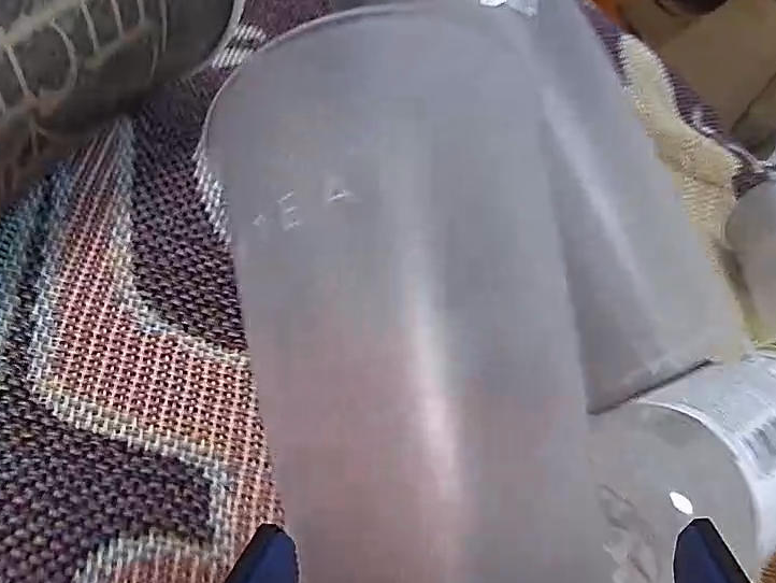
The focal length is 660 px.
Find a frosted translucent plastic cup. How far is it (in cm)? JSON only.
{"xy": [372, 146], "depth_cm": 11.9}
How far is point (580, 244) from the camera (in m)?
0.200
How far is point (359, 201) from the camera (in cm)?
11.7
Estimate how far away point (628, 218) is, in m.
0.199
